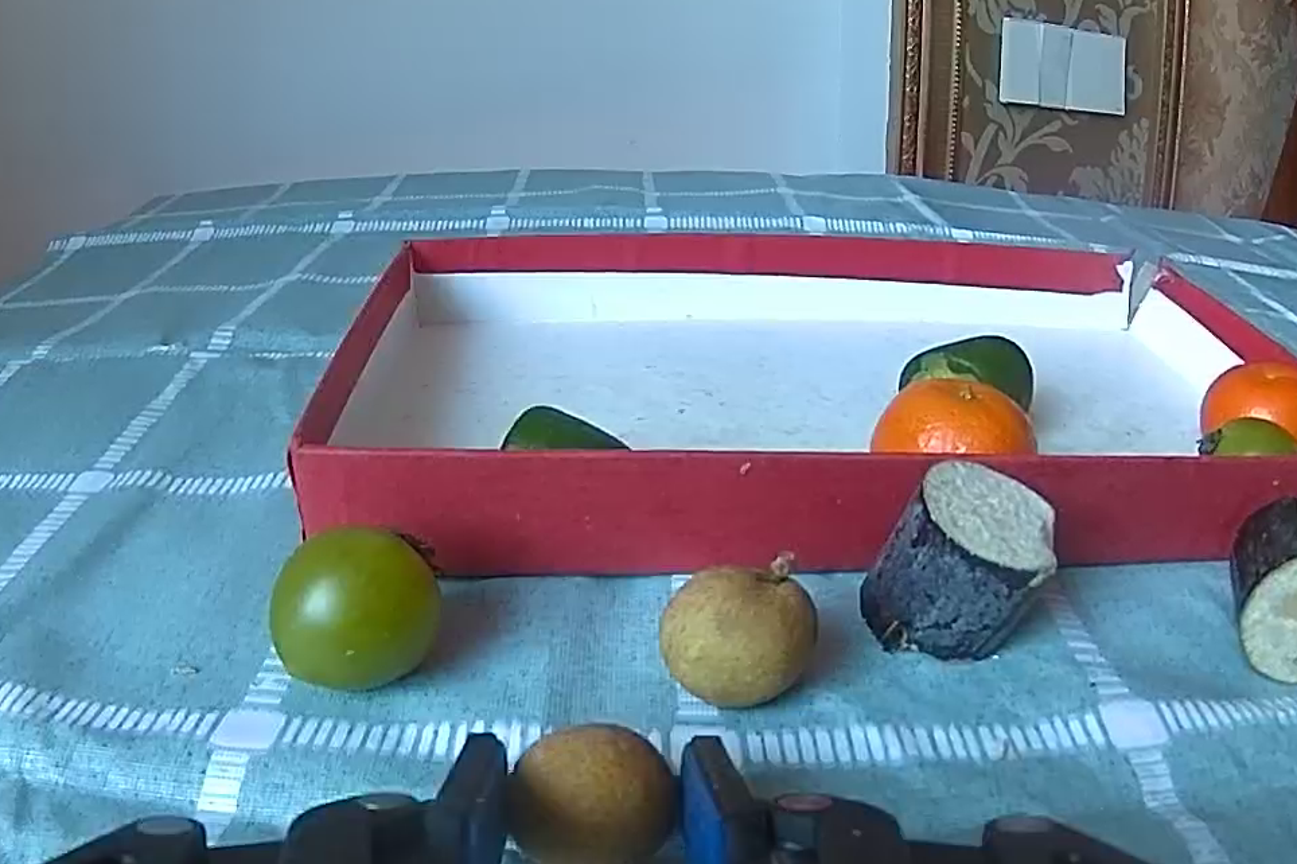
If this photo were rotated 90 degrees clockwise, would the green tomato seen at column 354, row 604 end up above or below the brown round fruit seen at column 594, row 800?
above
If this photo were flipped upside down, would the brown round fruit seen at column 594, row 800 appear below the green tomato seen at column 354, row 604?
no
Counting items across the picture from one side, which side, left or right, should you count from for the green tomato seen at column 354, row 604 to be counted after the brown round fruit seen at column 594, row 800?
right
